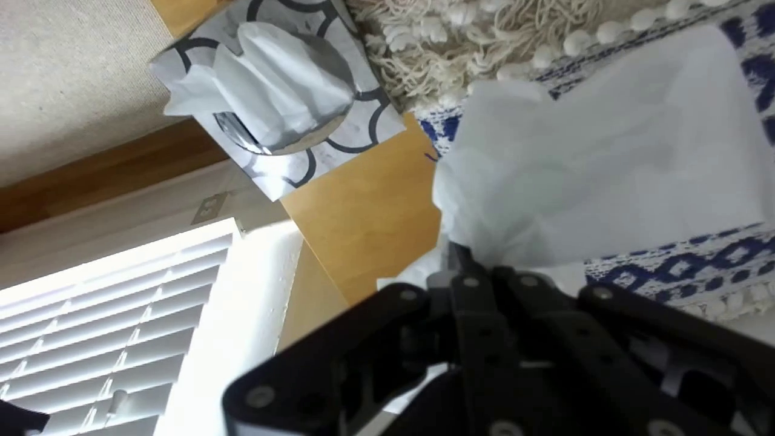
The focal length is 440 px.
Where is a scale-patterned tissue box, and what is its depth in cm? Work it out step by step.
Pixel: (357, 123)
Opposite edges: (205, 129), (361, 43)
Size in the image = sqrt((361 - 205)**2 + (129 - 43)**2) = 178 px
Actual size ~ 11.1 cm
Distance from the camera = focal length * actual size / size in the image = 440 * 11.1 / 178 = 27.4 cm
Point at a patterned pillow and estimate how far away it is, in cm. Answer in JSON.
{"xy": [478, 36], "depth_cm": 25.8}
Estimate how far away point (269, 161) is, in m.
0.296
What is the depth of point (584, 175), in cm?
16.2
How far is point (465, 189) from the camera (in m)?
0.162
